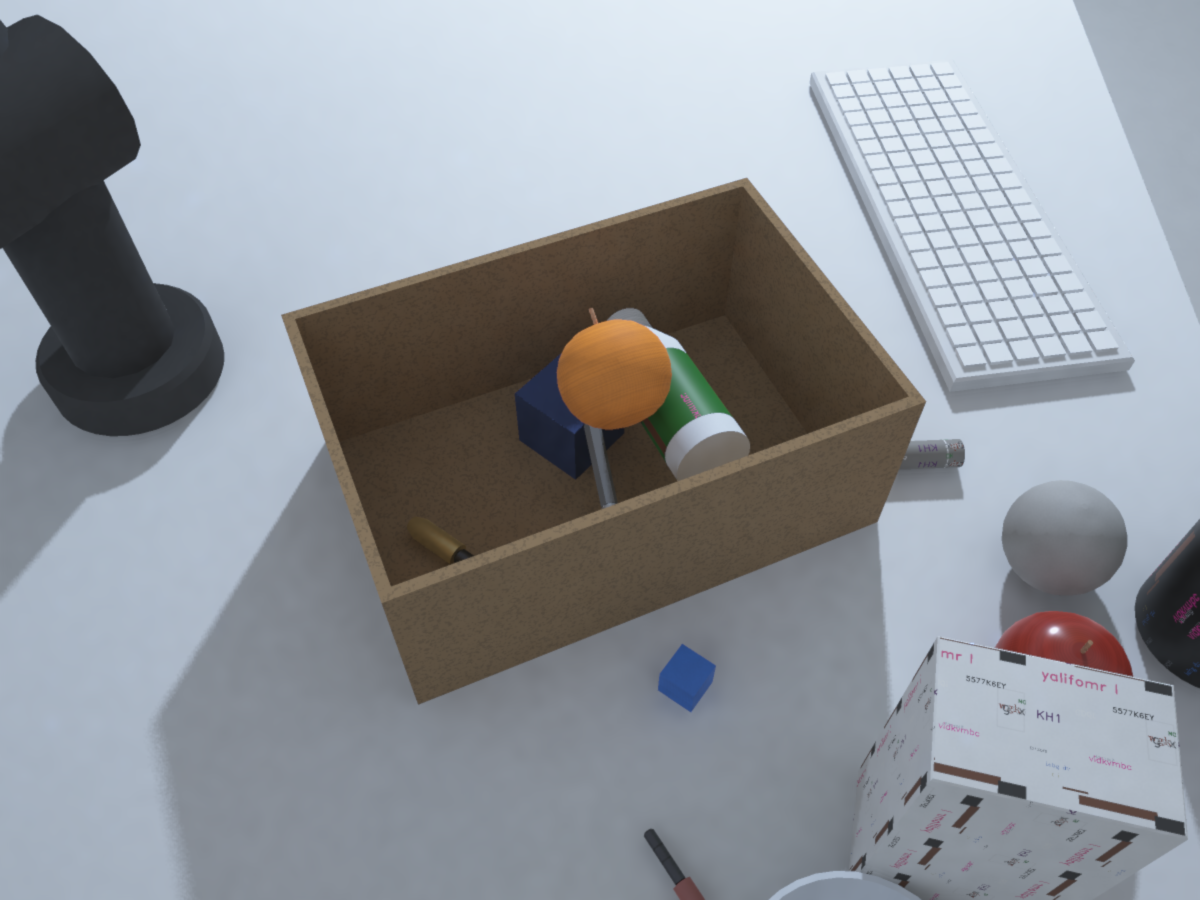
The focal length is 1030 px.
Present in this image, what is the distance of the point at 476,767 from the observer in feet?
1.822

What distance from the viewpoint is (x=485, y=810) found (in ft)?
1.777

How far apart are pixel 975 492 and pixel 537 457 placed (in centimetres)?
28.1

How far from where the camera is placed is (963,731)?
39.9 centimetres

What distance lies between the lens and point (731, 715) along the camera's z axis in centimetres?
57.2

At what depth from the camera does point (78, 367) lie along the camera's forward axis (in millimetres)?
675

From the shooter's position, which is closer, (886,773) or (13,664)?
(886,773)

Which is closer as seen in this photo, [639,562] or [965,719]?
[965,719]

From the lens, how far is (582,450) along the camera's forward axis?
2.117 ft

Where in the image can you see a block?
(686,677)

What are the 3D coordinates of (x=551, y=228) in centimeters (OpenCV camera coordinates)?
(-3.8, -17.3, 80.7)

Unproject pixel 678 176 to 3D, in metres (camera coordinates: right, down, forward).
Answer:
(0.064, -0.223, 0.844)

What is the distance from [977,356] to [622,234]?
0.857ft

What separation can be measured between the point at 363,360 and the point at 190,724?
9.05 inches

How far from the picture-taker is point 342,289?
2.518 feet

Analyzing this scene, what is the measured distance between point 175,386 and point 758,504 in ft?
1.261

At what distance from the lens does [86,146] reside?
0.551m

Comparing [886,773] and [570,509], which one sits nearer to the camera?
[886,773]

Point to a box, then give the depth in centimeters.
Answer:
[1019, 779], 38.8 centimeters
